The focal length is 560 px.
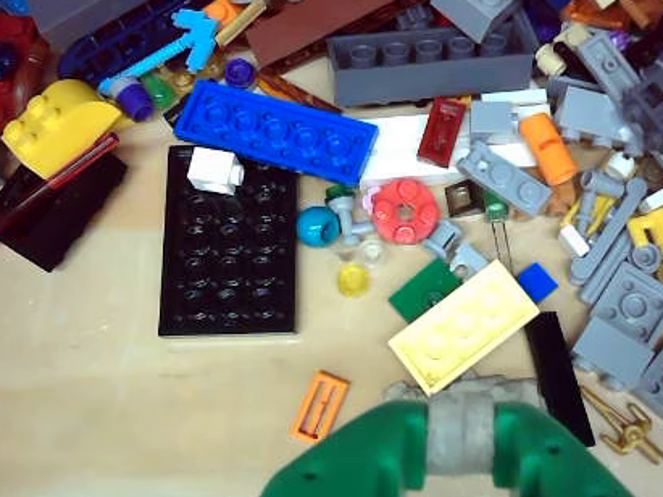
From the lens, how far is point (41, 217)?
0.209 meters

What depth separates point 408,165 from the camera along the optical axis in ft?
0.673

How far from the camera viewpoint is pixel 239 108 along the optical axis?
203 mm

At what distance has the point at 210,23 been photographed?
0.687 ft

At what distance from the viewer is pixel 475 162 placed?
0.653ft

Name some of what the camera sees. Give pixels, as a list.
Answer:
- cream plate (462, 326)

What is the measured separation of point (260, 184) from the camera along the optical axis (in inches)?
8.08

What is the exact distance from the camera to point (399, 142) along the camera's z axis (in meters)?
0.206
